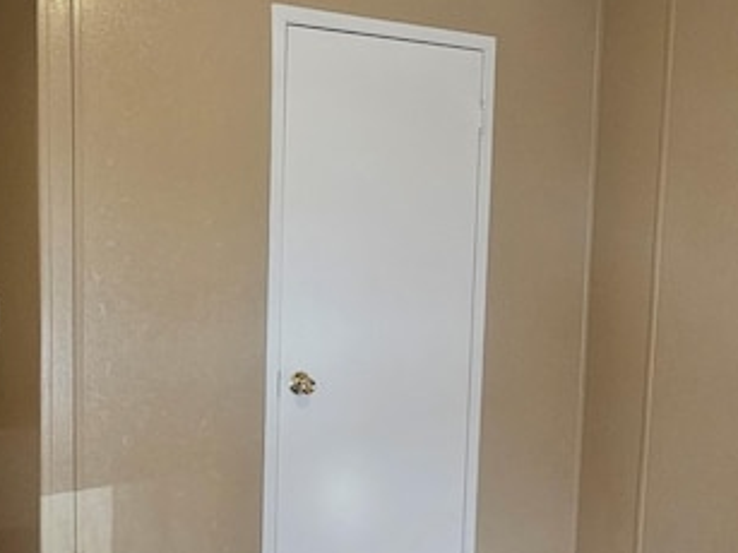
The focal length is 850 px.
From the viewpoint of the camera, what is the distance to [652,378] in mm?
2728

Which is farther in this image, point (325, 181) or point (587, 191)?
point (587, 191)

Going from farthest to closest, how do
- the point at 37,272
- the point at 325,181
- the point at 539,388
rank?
the point at 539,388 → the point at 325,181 → the point at 37,272

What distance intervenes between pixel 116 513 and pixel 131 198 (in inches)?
31.0

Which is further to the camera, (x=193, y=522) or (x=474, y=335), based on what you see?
(x=474, y=335)

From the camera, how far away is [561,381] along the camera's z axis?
292 centimetres

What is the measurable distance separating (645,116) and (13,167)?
189cm

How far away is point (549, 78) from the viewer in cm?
280

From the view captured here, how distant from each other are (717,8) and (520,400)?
1.34m

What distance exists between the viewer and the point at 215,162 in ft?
7.19

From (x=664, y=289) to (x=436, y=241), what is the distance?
74 cm

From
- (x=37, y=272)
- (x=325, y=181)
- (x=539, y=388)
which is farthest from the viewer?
(x=539, y=388)

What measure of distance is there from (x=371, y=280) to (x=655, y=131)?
1.03 m

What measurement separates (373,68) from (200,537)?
4.54 feet

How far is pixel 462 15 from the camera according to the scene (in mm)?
2599

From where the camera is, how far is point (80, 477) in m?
2.05

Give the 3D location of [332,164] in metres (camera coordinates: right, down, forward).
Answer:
(-0.10, -0.31, 2.39)

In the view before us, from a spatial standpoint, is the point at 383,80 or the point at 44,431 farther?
the point at 383,80

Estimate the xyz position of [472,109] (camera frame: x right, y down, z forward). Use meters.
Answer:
(0.32, -0.52, 2.64)

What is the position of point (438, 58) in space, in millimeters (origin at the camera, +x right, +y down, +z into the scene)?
(208, -651, 2558)

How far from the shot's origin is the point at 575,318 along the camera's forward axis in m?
2.93

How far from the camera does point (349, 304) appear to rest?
2461 mm

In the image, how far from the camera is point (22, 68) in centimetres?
204
